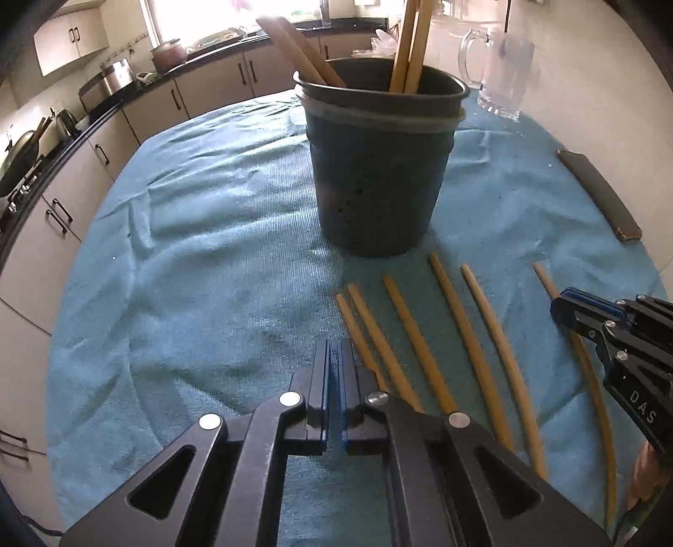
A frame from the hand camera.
measured depth of the spot at pixel (353, 256) ... 15.9 centimeters
camera distance the spot at pixel (131, 284) minus the dark utensil holder at pixel (380, 168) ... 6.0 centimeters
the spot at pixel (222, 146) depth estimate ... 25.6 centimeters
3D distance between the spot at pixel (303, 300) and the spot at pixel (222, 146) ... 23.4 centimeters
the spot at pixel (503, 433) observed depth ... 9.3 centimeters
shallower of the spot at pixel (303, 300) and the spot at pixel (194, 150) ... The spot at pixel (303, 300)
